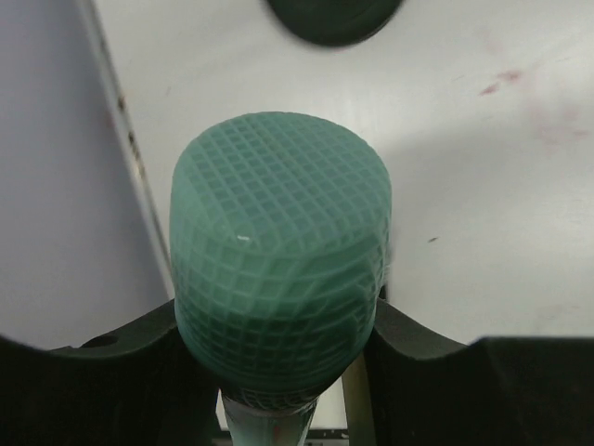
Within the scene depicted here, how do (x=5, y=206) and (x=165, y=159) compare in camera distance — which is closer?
(x=5, y=206)

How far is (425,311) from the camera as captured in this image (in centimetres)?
30.6

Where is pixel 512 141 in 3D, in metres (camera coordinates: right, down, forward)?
(0.154, -0.062, 0.260)

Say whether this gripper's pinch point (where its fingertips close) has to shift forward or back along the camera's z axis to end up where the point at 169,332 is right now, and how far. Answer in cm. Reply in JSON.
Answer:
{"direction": "back", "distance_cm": 6.9}

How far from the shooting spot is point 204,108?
0.315 m

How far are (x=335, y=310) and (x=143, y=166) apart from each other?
1.079 feet

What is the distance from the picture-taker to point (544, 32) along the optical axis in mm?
241

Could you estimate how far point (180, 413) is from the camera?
0.267 ft

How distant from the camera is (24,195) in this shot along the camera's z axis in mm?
284

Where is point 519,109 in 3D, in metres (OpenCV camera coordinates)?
(0.156, -0.084, 0.255)

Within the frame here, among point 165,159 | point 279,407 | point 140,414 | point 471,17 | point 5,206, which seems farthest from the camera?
point 165,159

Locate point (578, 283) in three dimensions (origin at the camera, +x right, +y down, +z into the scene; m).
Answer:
(0.210, 0.042, 0.270)

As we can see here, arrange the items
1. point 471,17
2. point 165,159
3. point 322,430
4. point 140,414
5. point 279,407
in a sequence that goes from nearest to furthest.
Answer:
1. point 140,414
2. point 279,407
3. point 471,17
4. point 165,159
5. point 322,430

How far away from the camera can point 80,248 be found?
1.059 ft

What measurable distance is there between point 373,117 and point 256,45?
111 mm

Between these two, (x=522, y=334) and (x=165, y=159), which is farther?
(x=165, y=159)

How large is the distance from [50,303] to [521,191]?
0.376m

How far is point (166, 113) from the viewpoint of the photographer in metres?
0.326

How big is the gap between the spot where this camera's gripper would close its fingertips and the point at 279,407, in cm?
6.3

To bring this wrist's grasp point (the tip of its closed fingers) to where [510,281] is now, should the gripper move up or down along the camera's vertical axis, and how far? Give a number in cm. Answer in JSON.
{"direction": "down", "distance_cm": 2.3}

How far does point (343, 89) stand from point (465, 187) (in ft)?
0.393

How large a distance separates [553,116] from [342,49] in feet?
0.518

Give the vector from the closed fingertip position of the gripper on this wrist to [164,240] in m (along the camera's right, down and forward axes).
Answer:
(-0.129, -0.006, 0.215)

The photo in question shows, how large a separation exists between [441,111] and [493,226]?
96 mm

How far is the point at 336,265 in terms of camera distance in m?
0.062

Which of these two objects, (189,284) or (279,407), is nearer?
(189,284)

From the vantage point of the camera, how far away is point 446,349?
67mm
